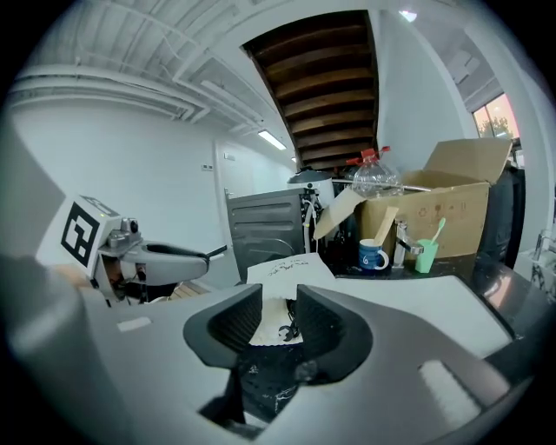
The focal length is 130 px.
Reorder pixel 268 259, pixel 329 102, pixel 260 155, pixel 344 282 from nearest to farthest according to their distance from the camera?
pixel 344 282 → pixel 268 259 → pixel 329 102 → pixel 260 155

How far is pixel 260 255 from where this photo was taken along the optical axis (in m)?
0.786

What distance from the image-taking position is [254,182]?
3116 millimetres

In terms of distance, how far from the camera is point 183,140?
4.988 feet

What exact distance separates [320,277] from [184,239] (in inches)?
77.63

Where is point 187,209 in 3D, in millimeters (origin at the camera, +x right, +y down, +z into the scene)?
(-1353, -160, 1665)

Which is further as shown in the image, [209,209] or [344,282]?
[209,209]

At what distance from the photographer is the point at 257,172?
10.648 ft

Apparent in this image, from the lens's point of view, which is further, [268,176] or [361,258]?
[268,176]

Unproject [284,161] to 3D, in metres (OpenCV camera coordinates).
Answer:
(0.146, -2.190, 4.635)

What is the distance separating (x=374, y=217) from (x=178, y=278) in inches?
20.58

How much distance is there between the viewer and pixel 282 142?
131.17 inches

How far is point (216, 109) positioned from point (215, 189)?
132.9 centimetres

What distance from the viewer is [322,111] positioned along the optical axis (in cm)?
136.2

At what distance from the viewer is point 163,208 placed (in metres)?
1.348

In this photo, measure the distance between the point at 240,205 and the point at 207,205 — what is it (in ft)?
5.072

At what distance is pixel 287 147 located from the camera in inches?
145.77

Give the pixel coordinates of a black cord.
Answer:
(287, 331)
